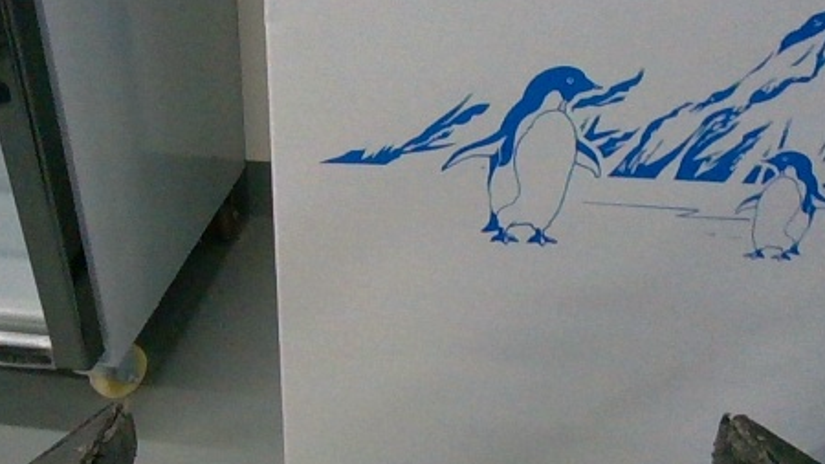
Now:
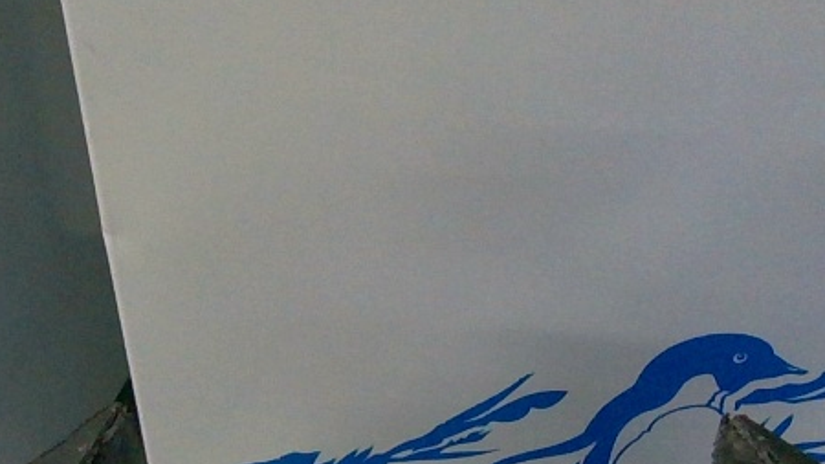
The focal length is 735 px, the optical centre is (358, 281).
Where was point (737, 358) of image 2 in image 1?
moved
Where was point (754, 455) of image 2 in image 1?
on the gripper
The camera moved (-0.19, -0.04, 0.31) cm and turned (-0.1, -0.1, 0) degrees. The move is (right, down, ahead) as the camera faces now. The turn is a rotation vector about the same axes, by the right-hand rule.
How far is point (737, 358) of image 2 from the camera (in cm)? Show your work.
Match in image 1: it moved, so can't triangulate
Depth ≈ 21.2 cm
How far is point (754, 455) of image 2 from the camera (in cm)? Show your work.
Match in image 1: it moves with the camera, so can't triangulate
Depth ≈ 9.2 cm
